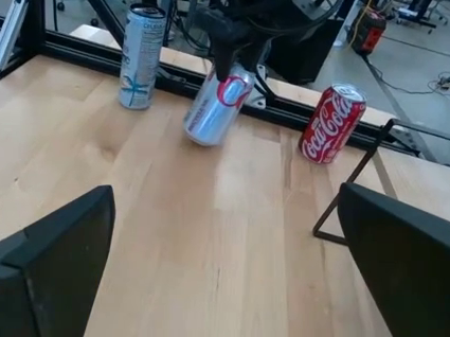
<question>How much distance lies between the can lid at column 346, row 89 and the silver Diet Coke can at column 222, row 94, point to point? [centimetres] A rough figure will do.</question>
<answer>Around 19 cm</answer>
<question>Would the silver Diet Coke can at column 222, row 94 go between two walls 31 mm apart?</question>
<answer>No</answer>
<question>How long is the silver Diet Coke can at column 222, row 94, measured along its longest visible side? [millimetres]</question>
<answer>Around 122 mm</answer>
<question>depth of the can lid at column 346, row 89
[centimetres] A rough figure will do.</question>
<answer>Around 50 cm</answer>
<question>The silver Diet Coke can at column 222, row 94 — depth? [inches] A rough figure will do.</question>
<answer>Around 18 in</answer>
